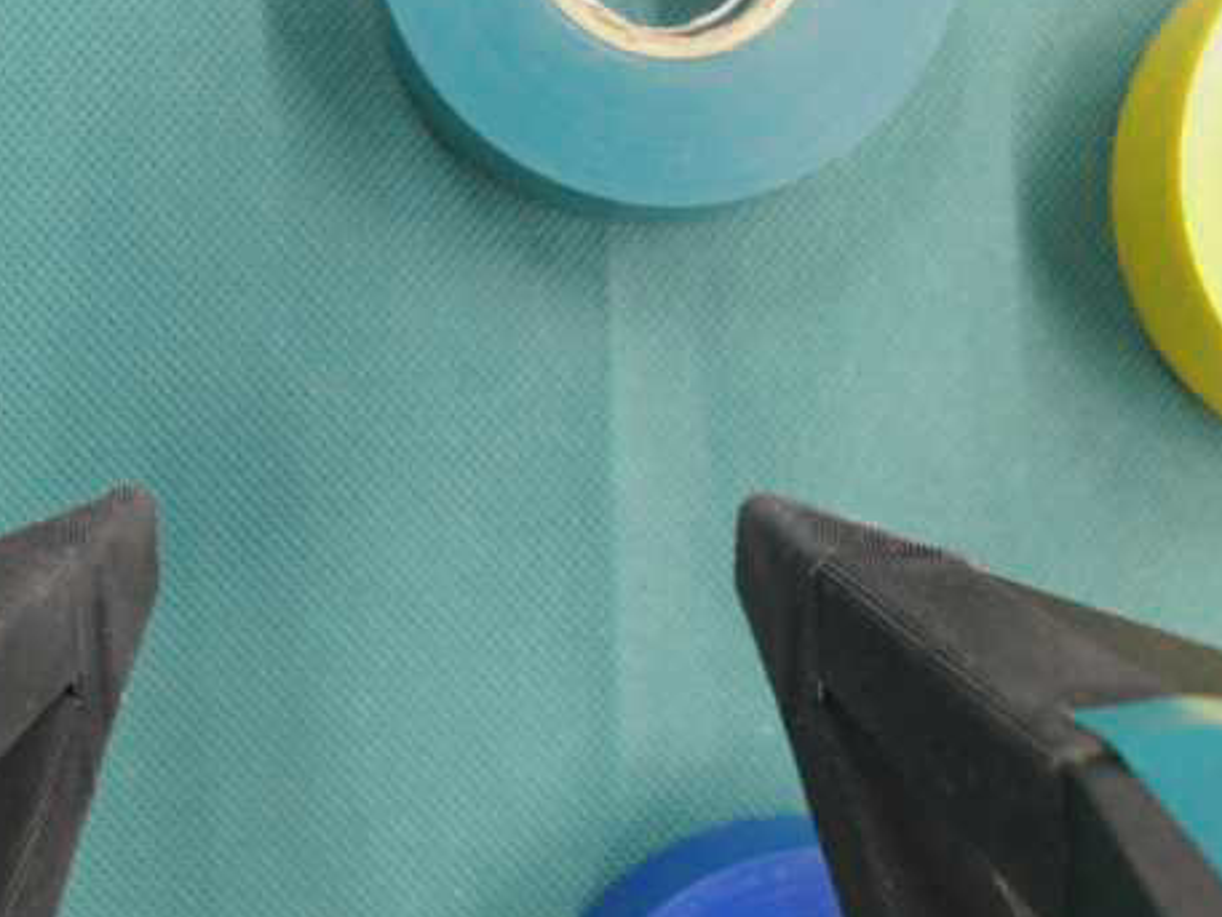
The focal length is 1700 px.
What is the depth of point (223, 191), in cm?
21.9
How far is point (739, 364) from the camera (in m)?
0.224
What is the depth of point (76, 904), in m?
0.217
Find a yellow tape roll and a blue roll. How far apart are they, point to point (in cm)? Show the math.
Yellow tape roll: pixel (1201, 143), depth ≈ 21.0 cm
Blue roll: pixel (613, 116), depth ≈ 20.5 cm
Gap across the image ≈ 7.4 cm
Depth gap = 21.0 − 20.5 = 0.5 cm
Total distance = √(gap across the image² + depth gap²) = √(7.4² + 0.5²) = 7.4 cm
